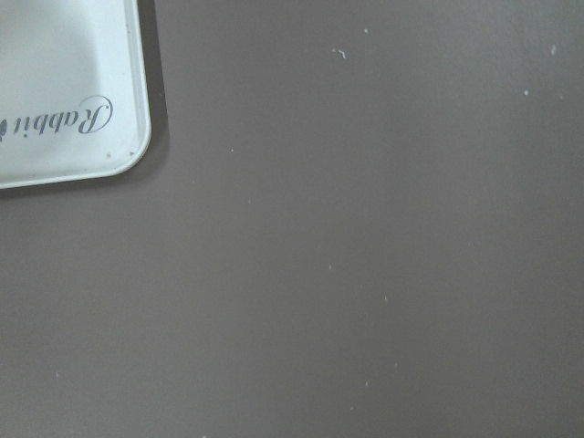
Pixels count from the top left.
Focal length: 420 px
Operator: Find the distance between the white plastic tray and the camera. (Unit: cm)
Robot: It's roughly 31.0 cm from the lens.
